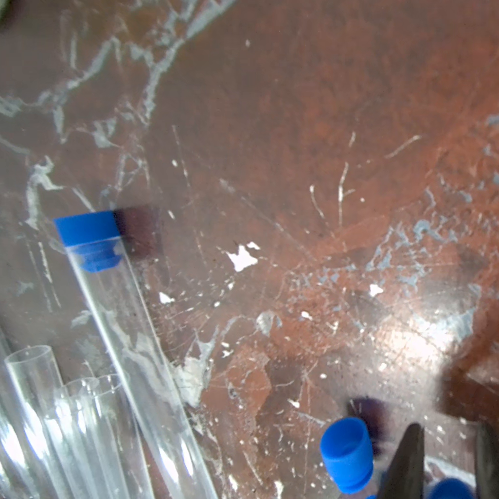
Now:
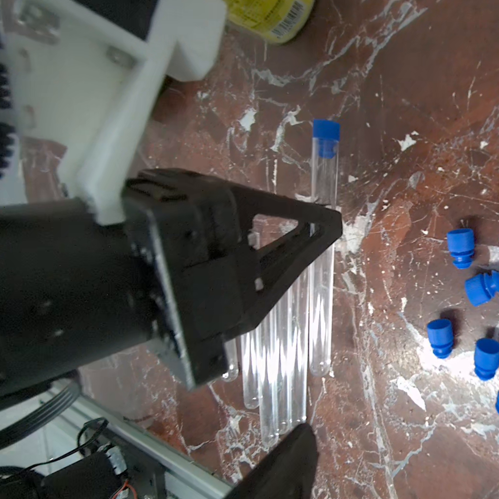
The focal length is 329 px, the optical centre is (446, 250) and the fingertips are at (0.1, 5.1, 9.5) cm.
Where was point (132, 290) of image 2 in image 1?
out of view
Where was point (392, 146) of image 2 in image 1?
[218, 259]
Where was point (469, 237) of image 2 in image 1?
[359, 453]
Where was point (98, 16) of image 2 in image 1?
out of view
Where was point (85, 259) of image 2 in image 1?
out of view
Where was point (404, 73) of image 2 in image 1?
[216, 131]
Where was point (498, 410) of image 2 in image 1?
out of view
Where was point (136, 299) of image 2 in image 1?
out of view
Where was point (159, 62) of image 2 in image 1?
out of view
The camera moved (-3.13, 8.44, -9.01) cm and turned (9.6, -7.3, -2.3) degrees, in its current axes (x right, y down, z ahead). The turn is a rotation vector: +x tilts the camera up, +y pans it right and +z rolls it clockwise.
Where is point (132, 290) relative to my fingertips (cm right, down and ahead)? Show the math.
In image 1: out of view, so can't triangulate
Depth ≈ 11.7 cm
Right of the camera = (x - centre x) * depth / focal length = (132 - 446) * 11.7 / 329 = -11.2 cm
Down from the camera = (y - centre y) * depth / focal length = (290 - 250) * 11.7 / 329 = 1.4 cm
Offset = (right, down, depth) - fingertips = (-11.2, 1.4, 11.7) - (0.1, 5.1, 9.5) = (-11.3, -3.7, 2.2) cm
Would closing now pinch that exact spot? no
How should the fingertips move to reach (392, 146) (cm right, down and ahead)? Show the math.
In image 1: (218, 259)
Lens distortion: small
Without the rotation = (218, 259) rotated by (-9.6, 7.3, 2.3) degrees = (271, 304)
Parallax in y = 304 - 146 = 158 px
Pixels from centre = 304 - 250 = 54 px
Depth = (focal length * move down - pixels from centre * move ahead) / parallax = (329 * 8.44 - 54 * (-9.01)) / 158 = (2776.76 - (-486.54)) / 158 = 3263.3 / 158 = 20.7 cm
Right of the camera ≈ -3.4 cm
Down from the camera ≈ -6.1 cm
Offset = (right, down, depth) - fingertips = (-3.4, -6.1, 20.7) - (0.1, 5.1, 9.5) = (-3.5, -11.2, 11.2) cm
Would closing now pinch that exact spot? no
